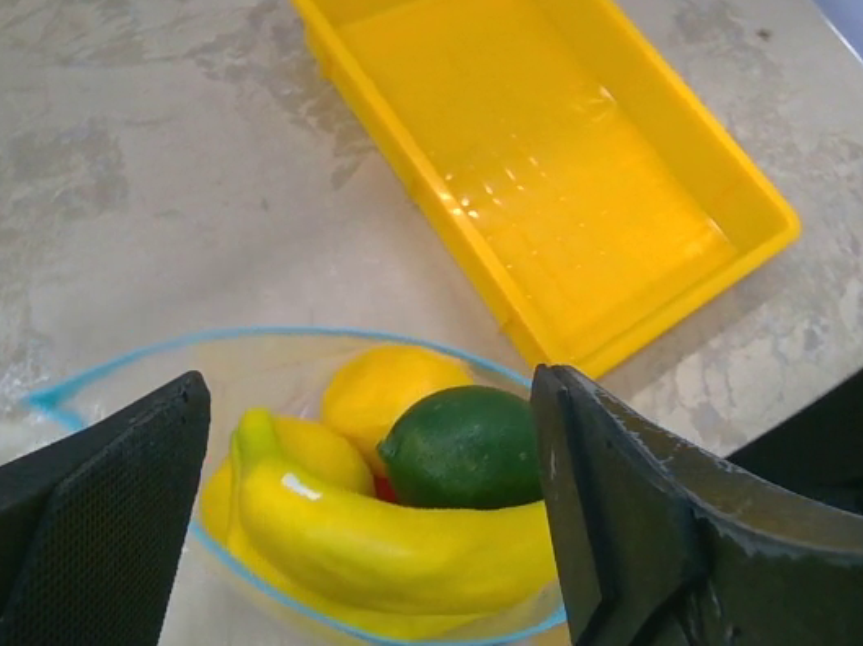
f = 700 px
1. The yellow banana at pixel (402, 550) is where the teal-blue zipper at pixel (208, 336) has to end up. Which way does it move, left or right?
right
2. Moving the dark green lime at pixel (469, 447) toward the teal-blue zipper at pixel (208, 336): is that a move to the left or to the right in this view?
left
3. In the image, does the dark green lime at pixel (469, 447) appear up or down from the yellow banana at pixel (402, 550)?
up
4. Against the teal-blue zipper at pixel (208, 336) as a reference, what is the depth of the dark green lime at pixel (469, 447) relative to the camera? Answer farther or closer.
closer
5. is the yellow banana at pixel (402, 550) closer to the camera than the teal-blue zipper at pixel (208, 336) or farther? one word please
closer
